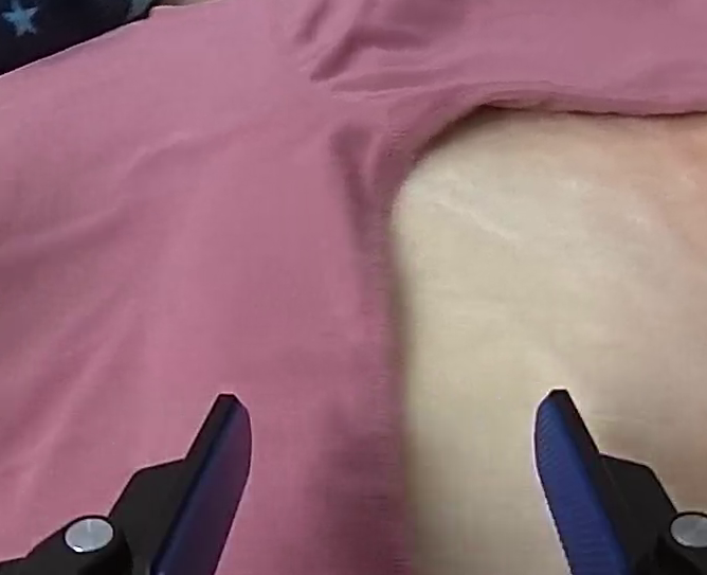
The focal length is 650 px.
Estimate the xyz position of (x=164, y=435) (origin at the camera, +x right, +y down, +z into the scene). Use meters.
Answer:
(-0.053, 0.042, 0.174)

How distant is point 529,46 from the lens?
0.254 meters

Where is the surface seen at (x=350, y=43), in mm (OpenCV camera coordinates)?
(-2, -106, 271)

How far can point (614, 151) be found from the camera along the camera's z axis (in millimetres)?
207

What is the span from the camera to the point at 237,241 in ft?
0.701

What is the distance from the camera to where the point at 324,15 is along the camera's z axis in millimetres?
301

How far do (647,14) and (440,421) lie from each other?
0.213 metres

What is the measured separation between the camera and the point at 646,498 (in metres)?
0.085

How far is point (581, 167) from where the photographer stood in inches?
8.13

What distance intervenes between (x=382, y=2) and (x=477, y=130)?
0.300ft

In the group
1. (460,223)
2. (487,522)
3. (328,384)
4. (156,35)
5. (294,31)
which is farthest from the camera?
(156,35)

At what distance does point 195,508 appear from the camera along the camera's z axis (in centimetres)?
9.1

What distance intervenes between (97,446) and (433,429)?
0.097 m

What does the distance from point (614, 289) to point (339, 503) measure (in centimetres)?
9.5

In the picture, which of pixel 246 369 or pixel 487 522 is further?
pixel 246 369

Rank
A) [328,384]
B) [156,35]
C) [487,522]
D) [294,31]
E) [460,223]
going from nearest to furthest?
1. [487,522]
2. [328,384]
3. [460,223]
4. [294,31]
5. [156,35]

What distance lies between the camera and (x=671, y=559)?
7.2cm

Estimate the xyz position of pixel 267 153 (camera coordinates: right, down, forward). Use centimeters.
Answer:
(-3.3, -5.0, 24.0)

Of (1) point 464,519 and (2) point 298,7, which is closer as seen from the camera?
(1) point 464,519

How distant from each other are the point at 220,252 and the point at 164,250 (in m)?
0.024

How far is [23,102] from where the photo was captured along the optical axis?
1.078 ft

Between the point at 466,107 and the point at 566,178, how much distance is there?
0.159ft
